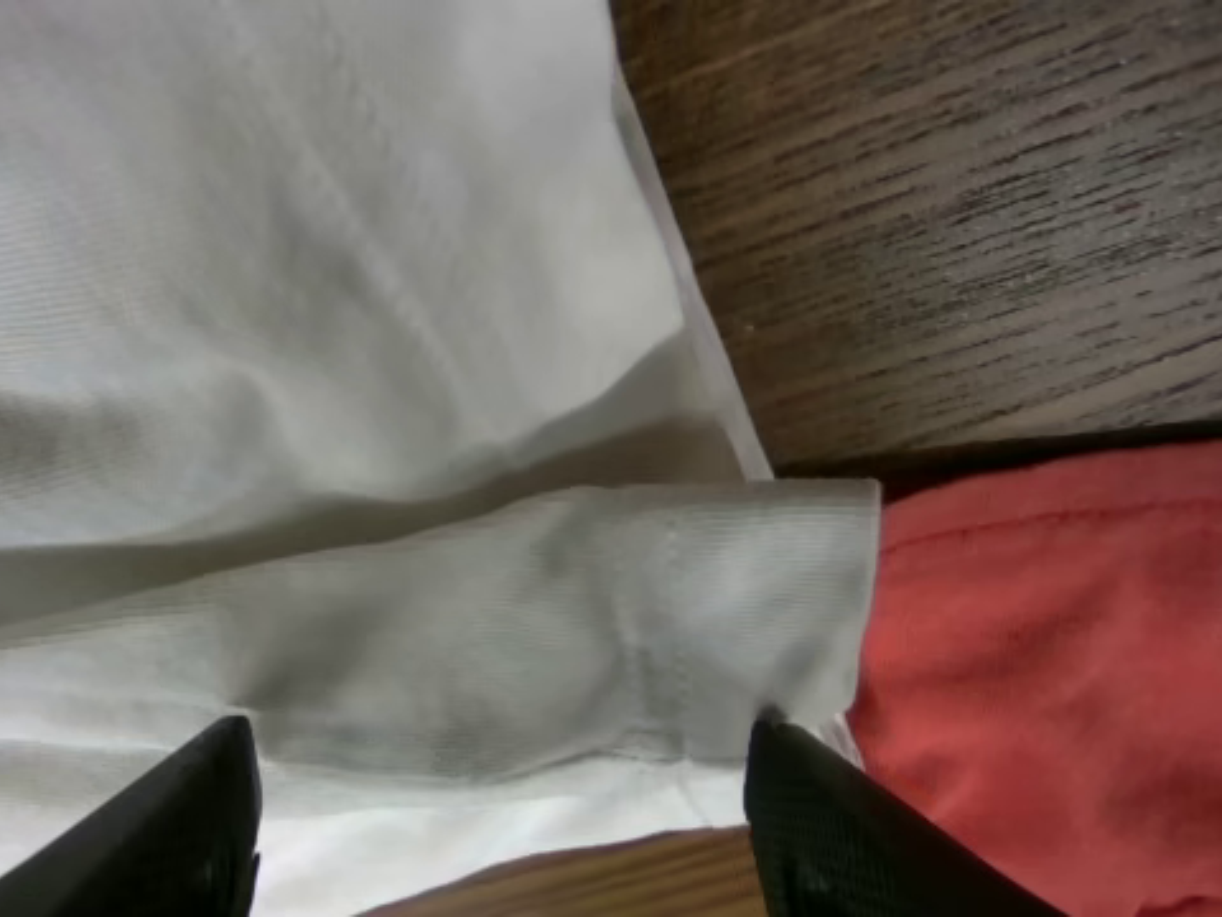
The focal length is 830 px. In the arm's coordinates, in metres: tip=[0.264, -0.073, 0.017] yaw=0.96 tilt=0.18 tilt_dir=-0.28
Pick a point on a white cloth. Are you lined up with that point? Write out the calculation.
White cloth: pixel (199, 296)
Where the gripper would land: (517, 717)
Gap right in the image ≈ -0.030 m
Gap up in the image ≈ 0.050 m
Image right, in the arm's axes = (cos(yaw), sin(yaw)) = (cos(0.96), sin(0.96)) = (0.574, 0.819)
Image up, in the arm's axes = (-sin(yaw), cos(yaw)) = (-0.819, 0.574)
Move = gap right · image right + gap up · image up = -0.030 · (0.574, 0.819) + 0.050 · (-0.819, 0.574) = (-0.058, 0.004) m
New position = tip + move = (0.264, -0.073) + (-0.058, 0.004) = (0.206, -0.069) m
Length of the move = √((-0.058)² + 0.004²) = 0.058 m
Lined up (within 0.02 m)? 0.058 ≥ 0.02, so no
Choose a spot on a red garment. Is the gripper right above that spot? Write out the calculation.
Red garment: pixel (1098, 714)
Where the gripper would land: (517, 717)
Gap right in the image ≈ 0.094 m
Gap up in the image ≈ -0.026 m
Image right, in the arm's axes = (cos(yaw), sin(yaw)) = (cos(0.96), sin(0.96)) = (0.574, 0.819)
Image up, in the arm's axes = (-sin(yaw), cos(yaw)) = (-0.819, 0.574)
Move = gap right · image right + gap up · image up = 0.094 · (0.574, 0.819) + (-0.026) · (-0.819, 0.574) = (0.075, 0.062) m
New position = tip + move = (0.264, -0.073) + (0.075, 0.062) = (0.339, -0.011) m
Length of the move = √(0.075² + 0.062²) = 0.097 m
Lined up (within 0.02 m)? 0.097 ≥ 0.02, so no
